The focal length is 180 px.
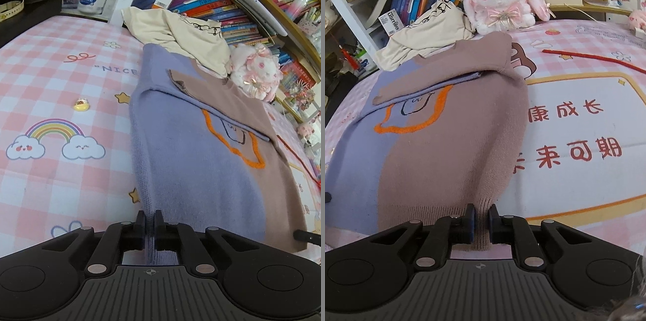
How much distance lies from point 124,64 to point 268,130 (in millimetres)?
348

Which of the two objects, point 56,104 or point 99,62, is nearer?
point 56,104

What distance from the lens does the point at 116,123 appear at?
21.4 cm

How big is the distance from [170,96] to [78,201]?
0.208 meters

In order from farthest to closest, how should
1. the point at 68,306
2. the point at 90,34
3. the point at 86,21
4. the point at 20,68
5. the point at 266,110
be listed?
1. the point at 266,110
2. the point at 86,21
3. the point at 90,34
4. the point at 20,68
5. the point at 68,306

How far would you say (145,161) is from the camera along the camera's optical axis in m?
0.185

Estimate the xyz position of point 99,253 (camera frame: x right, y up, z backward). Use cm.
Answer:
(-2.5, -3.8, -6.6)

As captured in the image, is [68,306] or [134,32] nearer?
[68,306]

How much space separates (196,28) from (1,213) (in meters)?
0.599

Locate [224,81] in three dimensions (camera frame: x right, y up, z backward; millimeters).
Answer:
(180, 221, -460)

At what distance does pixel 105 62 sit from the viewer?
281mm

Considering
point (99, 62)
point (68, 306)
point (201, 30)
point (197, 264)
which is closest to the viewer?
point (68, 306)

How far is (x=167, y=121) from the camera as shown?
0.240 metres

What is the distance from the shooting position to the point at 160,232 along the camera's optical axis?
0.096 metres

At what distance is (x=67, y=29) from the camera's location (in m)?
0.309

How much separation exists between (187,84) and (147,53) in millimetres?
103

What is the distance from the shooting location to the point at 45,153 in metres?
0.155

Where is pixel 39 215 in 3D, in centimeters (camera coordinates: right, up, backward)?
(-10.1, -4.5, -12.4)

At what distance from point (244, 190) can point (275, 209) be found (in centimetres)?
8.2

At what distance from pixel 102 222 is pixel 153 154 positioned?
0.295 feet

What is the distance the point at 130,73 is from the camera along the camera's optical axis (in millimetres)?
290

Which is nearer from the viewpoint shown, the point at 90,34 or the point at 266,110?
the point at 90,34

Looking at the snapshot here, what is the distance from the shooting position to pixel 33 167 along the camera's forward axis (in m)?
0.142
